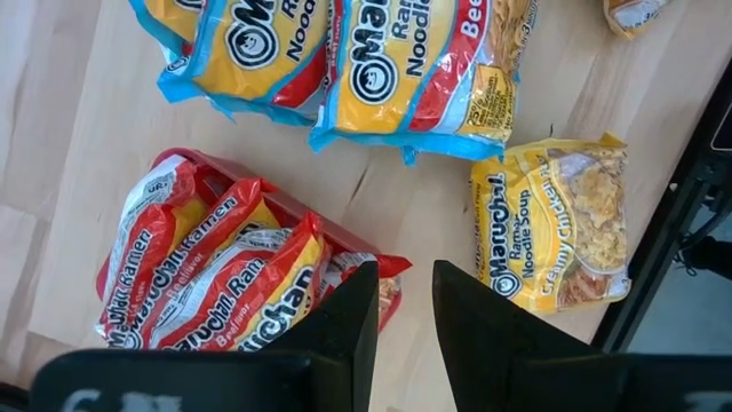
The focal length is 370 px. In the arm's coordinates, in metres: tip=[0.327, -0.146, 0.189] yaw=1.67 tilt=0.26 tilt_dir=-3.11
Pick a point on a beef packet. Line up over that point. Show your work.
Beef packet: pixel (249, 296)
Spot straight below the gripper: (378, 212)
Gap right in the picture ≈ -0.064 m
Gap up in the picture ≈ -0.026 m
Picture right, in the arm's axes = (cos(yaw), sin(yaw)) = (cos(1.67), sin(1.67)) = (-0.099, 0.995)
Picture up, in the arm's axes = (-sin(yaw), cos(yaw)) = (-0.995, -0.099)
Move = gap right × picture right + gap up × picture up = -0.064 × (-0.099, 0.995) + (-0.026) × (-0.995, -0.099) = (0.032, -0.061) m
Goal = tip + move = (0.327, -0.146) + (0.032, -0.061) = (0.359, -0.207) m
Length of the move = √(0.032² + (-0.061)²) = 0.069 m
Lined up before moving (within 0.02 m)? 0.069 ≥ 0.02, so no
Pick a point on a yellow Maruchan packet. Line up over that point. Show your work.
Yellow Maruchan packet: pixel (547, 195)
Spot straight below the gripper: (378, 212)
Gap right in the picture ≈ 0.120 m
Gap up in the picture ≈ 0.016 m
Picture right, in the arm's axes = (cos(yaw), sin(yaw)) = (cos(1.67), sin(1.67)) = (-0.099, 0.995)
Picture up, in the arm's axes = (-sin(yaw), cos(yaw)) = (-0.995, -0.099)
Move = gap right × picture right + gap up × picture up = 0.120 × (-0.099, 0.995) + 0.016 × (-0.995, -0.099) = (-0.028, 0.118) m
Goal = tip + move = (0.327, -0.146) + (-0.028, 0.118) = (0.299, -0.028) m
Length of the move = √((-0.028)² + 0.118²) = 0.121 m
Lined up before moving (within 0.02 m)? 0.121 ≥ 0.02, so no
